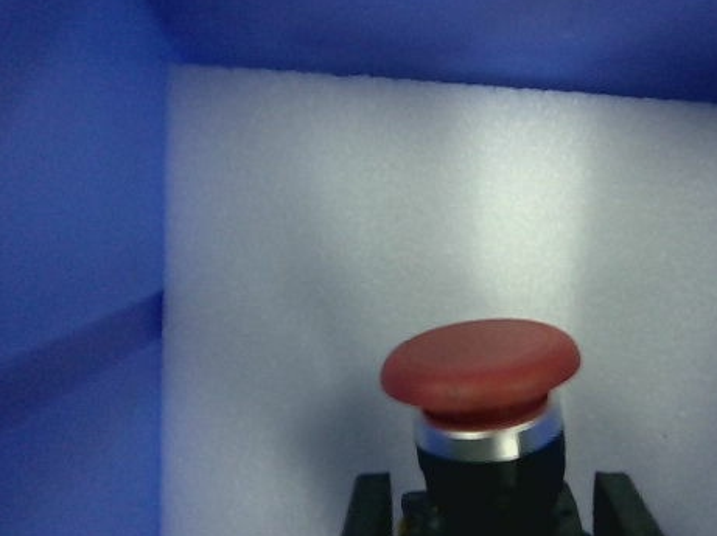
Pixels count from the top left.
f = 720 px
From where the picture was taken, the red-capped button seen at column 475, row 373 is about 132 mm away.
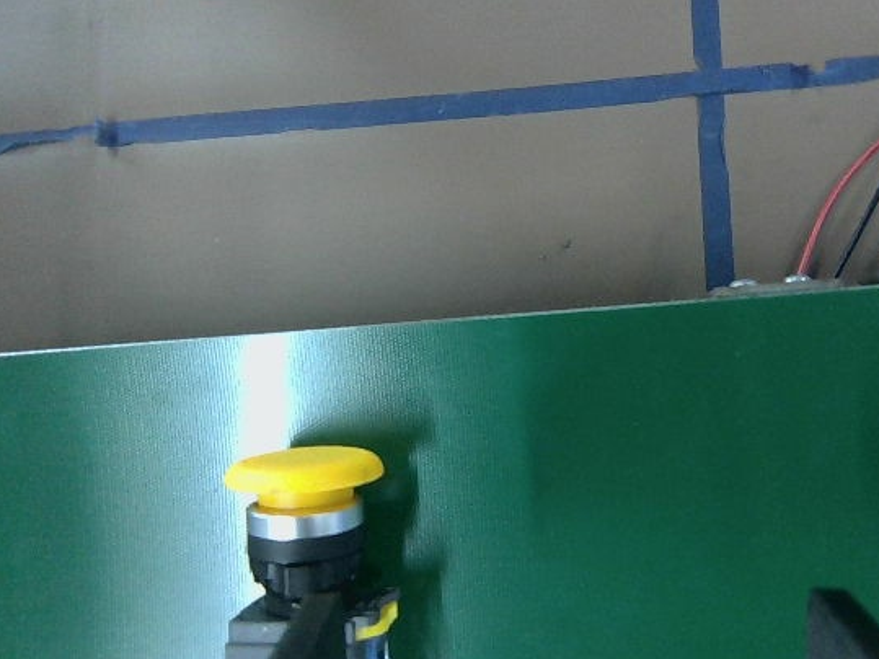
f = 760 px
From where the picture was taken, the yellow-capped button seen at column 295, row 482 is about 196 mm away.
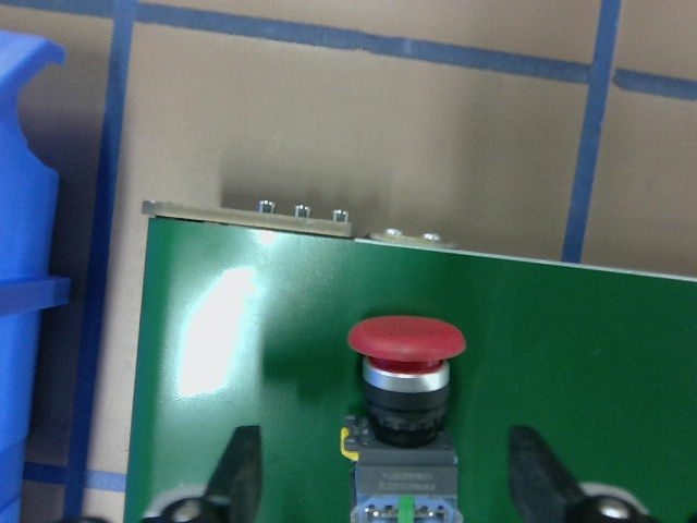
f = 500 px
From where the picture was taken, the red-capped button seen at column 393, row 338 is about 181 mm away.
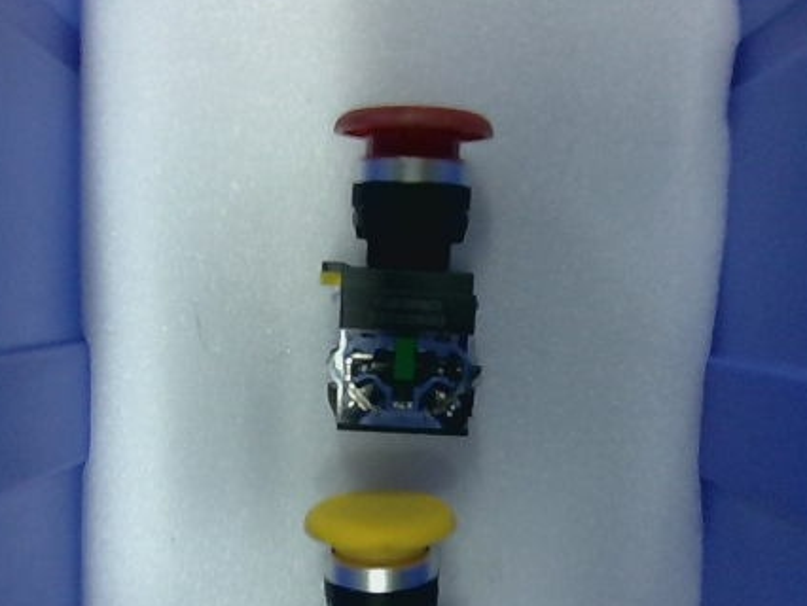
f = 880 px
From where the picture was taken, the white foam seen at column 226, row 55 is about 232 mm away.
